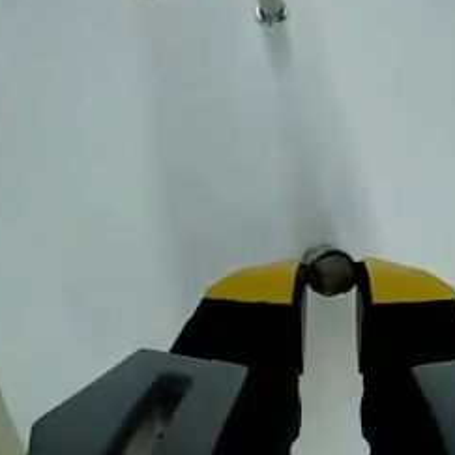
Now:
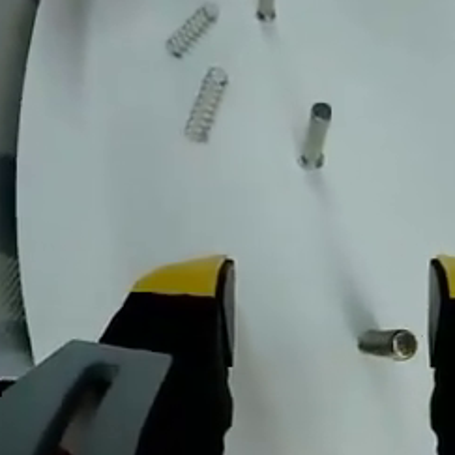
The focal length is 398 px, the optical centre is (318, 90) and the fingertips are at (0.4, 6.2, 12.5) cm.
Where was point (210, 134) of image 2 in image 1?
out of view
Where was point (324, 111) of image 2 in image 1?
out of view
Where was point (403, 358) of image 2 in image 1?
[334, 294]
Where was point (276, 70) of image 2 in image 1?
out of view
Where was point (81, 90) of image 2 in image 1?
out of view
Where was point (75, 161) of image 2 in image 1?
[18, 26]
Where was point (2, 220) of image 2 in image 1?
out of view
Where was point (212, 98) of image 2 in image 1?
out of view
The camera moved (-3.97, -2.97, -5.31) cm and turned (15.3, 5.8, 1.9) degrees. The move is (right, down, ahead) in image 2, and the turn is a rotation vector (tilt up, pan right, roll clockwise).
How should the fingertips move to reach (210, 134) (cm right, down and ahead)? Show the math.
In image 1: out of view, so can't triangulate
Depth ~ 25.6 cm
Right of the camera ~ -7.2 cm
Down from the camera ~ 3.0 cm
Offset = (right, down, depth) - fingertips = (-7.2, 3.0, 25.6) - (0.4, 6.2, 12.5) = (-7.6, -3.2, 13.1) cm
Between the fingers? no
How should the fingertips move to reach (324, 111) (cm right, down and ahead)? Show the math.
In image 1: out of view, so can't triangulate
Depth ~ 21.0 cm
Right of the camera = (x - centre x) * depth / focal length = (324 - 318) * 21.0 / 398 = 0.3 cm
Down from the camera = (y - centre y) * depth / focal length = (111 - 90) * 21.0 / 398 = 1.1 cm
Offset = (right, down, depth) - fingertips = (0.3, 1.1, 21.0) - (0.4, 6.2, 12.5) = (-0.1, -5.1, 8.5) cm
Between the fingers? no
